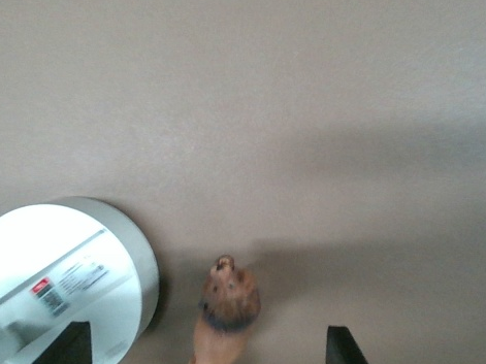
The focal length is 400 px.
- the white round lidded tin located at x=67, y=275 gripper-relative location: Left by 3.8 in, up by 0.1 in, forward by 3.6 in
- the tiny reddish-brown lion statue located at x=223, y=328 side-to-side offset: Right by 0.2 in
